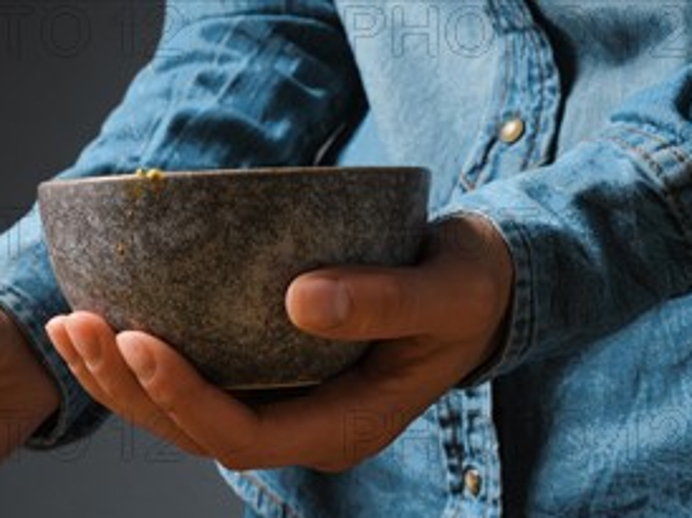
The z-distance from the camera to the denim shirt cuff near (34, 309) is 113.6 cm.
